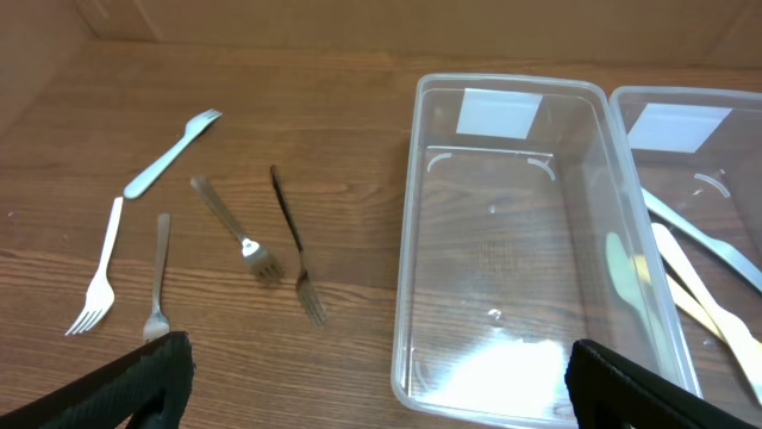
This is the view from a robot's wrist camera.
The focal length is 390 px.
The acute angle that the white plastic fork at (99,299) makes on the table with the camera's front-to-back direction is 1°.
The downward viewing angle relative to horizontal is 57°.
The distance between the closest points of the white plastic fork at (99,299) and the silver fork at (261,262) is 72 mm.
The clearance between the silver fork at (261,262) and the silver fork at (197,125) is 40 mm.
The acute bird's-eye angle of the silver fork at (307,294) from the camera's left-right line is 68°.
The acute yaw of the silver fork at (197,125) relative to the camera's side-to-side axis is 62°.
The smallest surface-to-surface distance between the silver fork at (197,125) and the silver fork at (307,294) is 118 mm.
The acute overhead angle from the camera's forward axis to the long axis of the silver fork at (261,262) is 37°.
